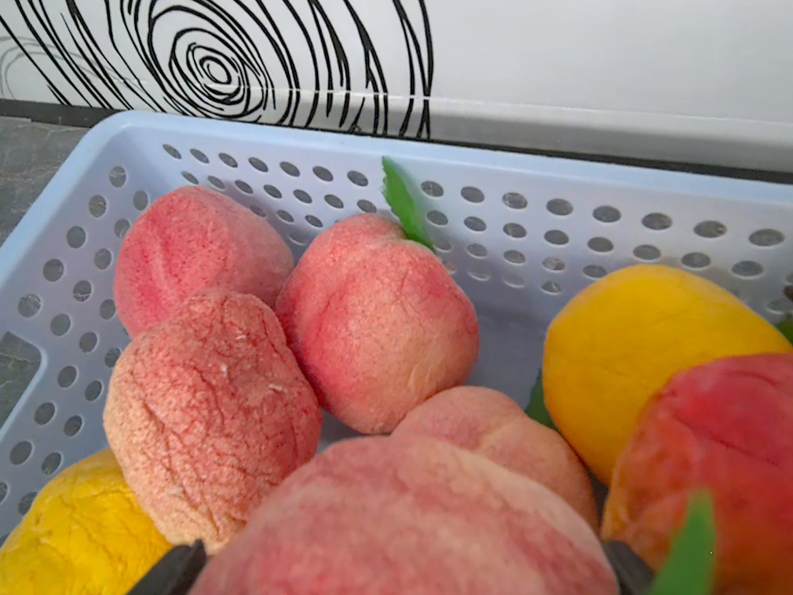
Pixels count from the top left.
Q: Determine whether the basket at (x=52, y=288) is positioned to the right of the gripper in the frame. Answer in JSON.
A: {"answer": false}
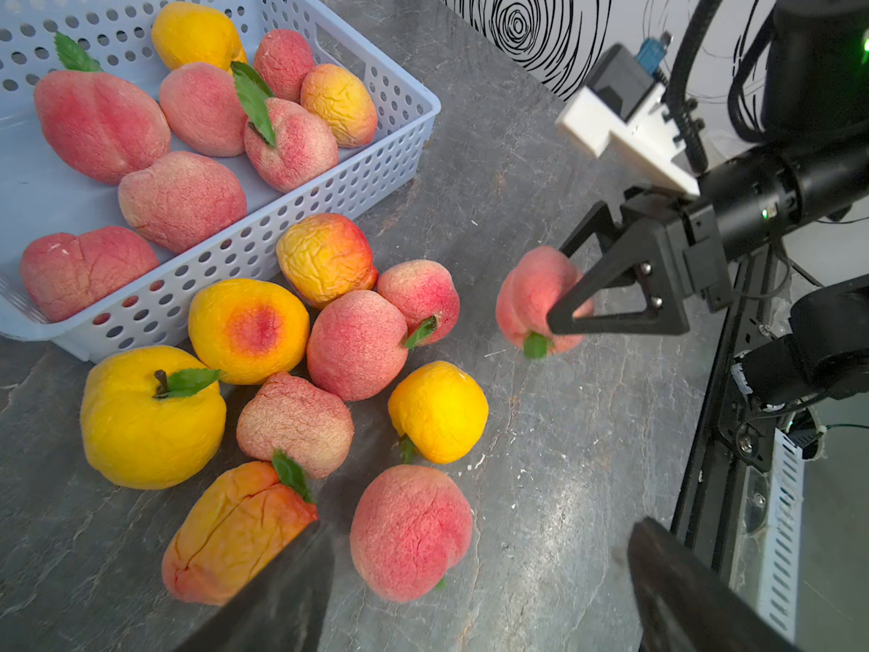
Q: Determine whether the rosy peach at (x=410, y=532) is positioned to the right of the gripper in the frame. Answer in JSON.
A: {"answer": false}
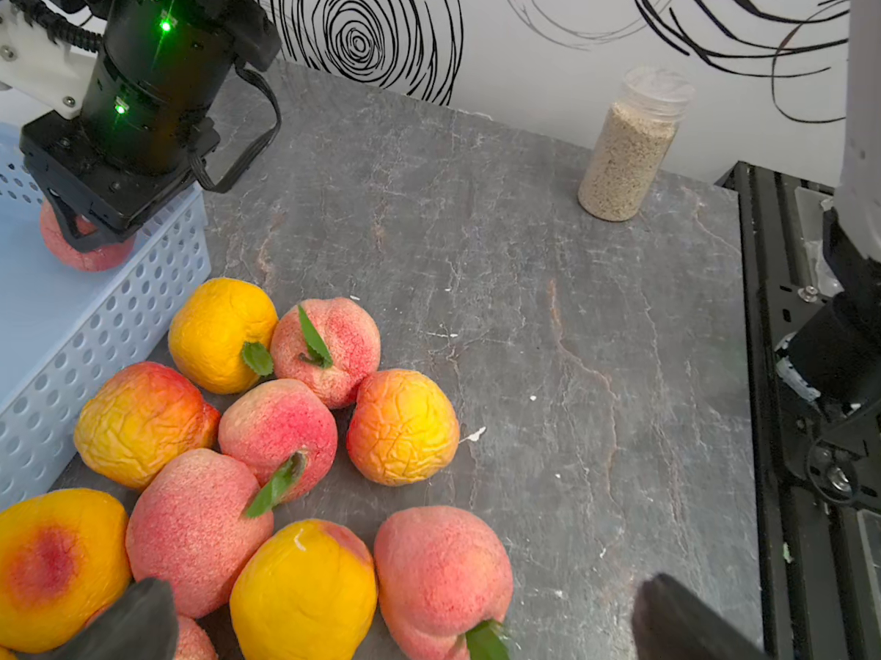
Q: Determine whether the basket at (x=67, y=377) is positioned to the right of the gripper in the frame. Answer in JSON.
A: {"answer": false}
